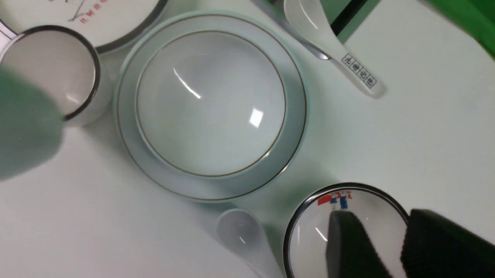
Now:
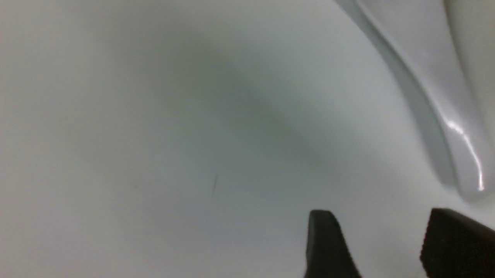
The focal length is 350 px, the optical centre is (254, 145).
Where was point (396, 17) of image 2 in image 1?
[262, 246]
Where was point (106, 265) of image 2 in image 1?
out of view
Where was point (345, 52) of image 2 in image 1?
[243, 264]
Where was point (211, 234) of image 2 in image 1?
out of view
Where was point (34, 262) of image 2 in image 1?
out of view
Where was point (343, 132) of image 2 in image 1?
out of view
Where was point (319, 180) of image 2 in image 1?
out of view
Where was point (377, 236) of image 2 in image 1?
out of view
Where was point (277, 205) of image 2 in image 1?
out of view
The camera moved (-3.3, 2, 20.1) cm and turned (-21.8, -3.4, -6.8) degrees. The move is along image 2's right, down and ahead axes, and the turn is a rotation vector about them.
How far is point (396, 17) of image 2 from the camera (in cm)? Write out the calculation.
Same point in image 1: (262, 246)
Lens distortion: small
Without the rotation = (262, 246) rotated by (21.8, 3.4, 6.8) degrees = (279, 112)
Shift in x = 279 - 396 = -117 px
Pixels from centre = 279 - 254 = 25 px
Depth = (focal length * move right - pixels from centre * move ahead) / shift = (350 * (-3.3) - 25 * 20.1) / (-117) = (-1155 - 502.5) / (-117) = -1657.5 / (-117) = 14.2 cm
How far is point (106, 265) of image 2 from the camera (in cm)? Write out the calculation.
Same point in image 1: out of view, so can't triangulate
Depth by eye ~ 17.5 cm
